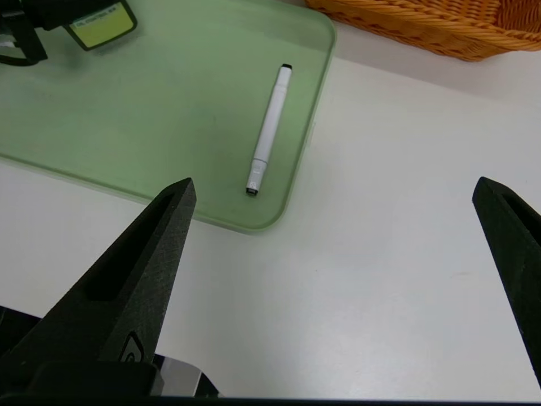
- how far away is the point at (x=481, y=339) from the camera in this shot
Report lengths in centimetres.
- 35.7 cm, roughly.
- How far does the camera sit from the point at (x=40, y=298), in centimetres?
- I'd say 39.4 cm.
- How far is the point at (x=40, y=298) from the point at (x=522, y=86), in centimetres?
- Estimated: 58.5 cm.
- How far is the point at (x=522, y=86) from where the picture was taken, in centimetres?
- Approximately 40.8 cm.
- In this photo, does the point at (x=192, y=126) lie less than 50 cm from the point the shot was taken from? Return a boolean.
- true
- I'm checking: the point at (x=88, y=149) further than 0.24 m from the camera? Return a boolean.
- true
